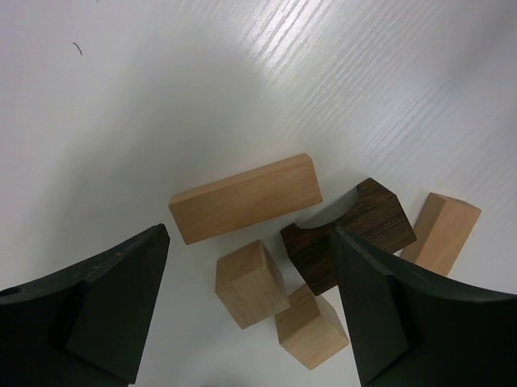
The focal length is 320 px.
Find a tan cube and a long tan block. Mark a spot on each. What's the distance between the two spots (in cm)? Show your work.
Tan cube: at (250, 288), depth ≈ 15.8 cm
Long tan block: at (270, 191), depth ≈ 15.8 cm
Offset in the image plane ≈ 4.9 cm
Depth offset = 15.8 − 15.8 = 0.0 cm
Distance = √(offset in the image plane² + depth offset²) = √(4.9² + 0.0²) = 4.9 cm
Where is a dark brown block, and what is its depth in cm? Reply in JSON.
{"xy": [376, 218], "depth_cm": 15.5}
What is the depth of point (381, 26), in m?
0.147
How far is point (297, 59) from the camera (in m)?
0.149
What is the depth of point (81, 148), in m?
0.155
